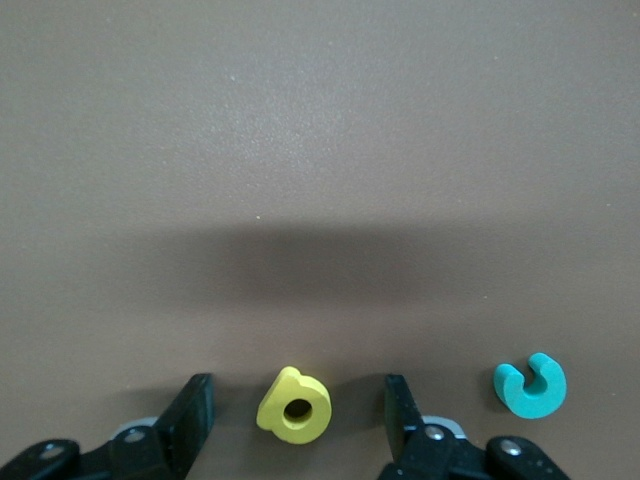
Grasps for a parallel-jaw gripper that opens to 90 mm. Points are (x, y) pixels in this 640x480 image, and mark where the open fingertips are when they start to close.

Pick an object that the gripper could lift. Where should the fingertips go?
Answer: [[489, 428], [571, 338]]

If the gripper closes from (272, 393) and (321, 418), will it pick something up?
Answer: No

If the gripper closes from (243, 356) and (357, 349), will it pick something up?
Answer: No

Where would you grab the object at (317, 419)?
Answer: [[241, 377], [351, 433]]

